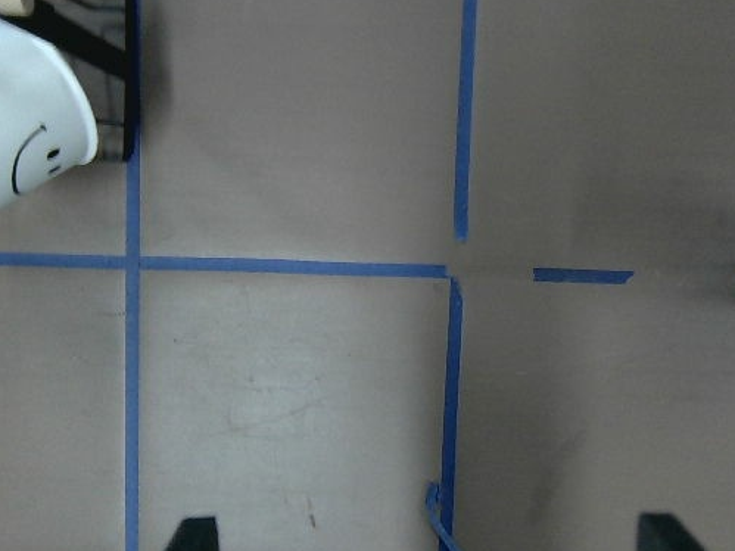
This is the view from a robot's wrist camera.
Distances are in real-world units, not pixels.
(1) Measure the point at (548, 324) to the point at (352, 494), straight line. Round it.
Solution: 20 centimeters
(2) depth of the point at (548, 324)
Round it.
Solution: 50 centimeters
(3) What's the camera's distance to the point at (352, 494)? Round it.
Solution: 52 centimeters
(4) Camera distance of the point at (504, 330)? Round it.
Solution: 50 centimeters
